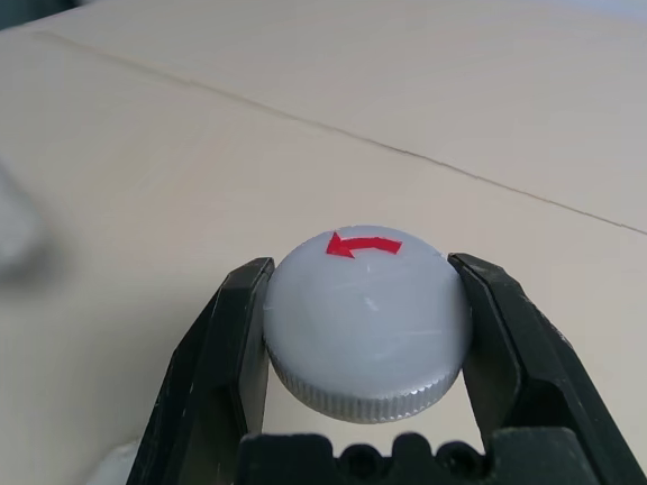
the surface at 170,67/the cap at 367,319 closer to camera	The cap at 367,319
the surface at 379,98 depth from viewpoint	52.4 cm
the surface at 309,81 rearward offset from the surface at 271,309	45.0 cm
